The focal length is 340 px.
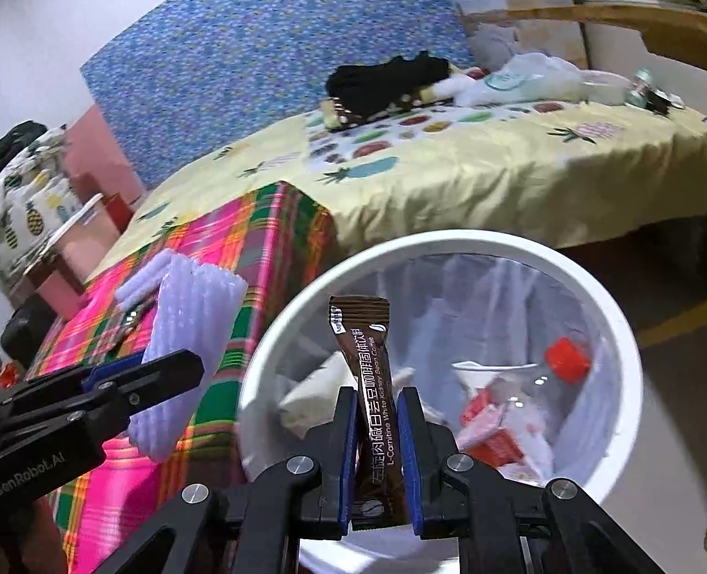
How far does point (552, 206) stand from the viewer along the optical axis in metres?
0.507

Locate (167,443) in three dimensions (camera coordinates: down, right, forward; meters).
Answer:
(0.077, -0.096, 0.142)

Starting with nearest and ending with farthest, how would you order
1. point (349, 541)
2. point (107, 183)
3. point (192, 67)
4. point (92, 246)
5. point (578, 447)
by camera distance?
point (349, 541) → point (578, 447) → point (92, 246) → point (192, 67) → point (107, 183)

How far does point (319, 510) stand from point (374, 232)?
0.518 metres

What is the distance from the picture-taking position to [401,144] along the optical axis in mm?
704

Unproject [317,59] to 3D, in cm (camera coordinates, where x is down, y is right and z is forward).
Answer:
(-92.1, -15.7, 115.1)

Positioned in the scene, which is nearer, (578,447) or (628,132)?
(578,447)

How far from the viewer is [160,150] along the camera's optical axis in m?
1.325

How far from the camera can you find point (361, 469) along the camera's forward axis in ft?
0.304

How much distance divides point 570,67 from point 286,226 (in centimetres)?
87.0

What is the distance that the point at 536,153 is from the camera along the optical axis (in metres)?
0.500

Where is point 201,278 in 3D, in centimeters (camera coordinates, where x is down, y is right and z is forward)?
(-0.4, -6.4, 13.4)

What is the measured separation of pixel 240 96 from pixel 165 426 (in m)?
1.450

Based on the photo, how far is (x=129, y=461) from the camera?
0.643 ft

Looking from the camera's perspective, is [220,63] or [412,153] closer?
[412,153]

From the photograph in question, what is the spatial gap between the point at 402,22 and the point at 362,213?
108.5 centimetres

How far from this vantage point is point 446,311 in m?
0.287

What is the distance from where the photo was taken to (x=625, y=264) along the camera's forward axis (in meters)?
0.707

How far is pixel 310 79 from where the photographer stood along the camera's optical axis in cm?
120.5

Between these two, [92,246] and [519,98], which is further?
[92,246]

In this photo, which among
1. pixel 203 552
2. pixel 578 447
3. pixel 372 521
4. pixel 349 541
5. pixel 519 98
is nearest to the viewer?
pixel 203 552

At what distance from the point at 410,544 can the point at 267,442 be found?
0.101 metres

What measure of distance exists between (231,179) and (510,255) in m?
0.935
